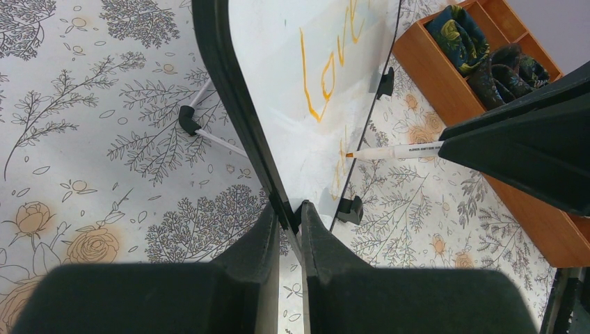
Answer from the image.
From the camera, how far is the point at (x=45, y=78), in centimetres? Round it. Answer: Looks like 21 cm.
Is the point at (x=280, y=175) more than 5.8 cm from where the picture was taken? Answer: yep
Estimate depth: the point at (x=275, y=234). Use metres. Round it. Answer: Its depth is about 0.10 m.
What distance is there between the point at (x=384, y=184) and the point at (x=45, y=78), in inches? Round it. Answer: ~12 in
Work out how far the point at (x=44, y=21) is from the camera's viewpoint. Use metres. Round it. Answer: It's 0.22 m away.
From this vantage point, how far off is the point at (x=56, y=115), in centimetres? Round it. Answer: 20 cm or so.
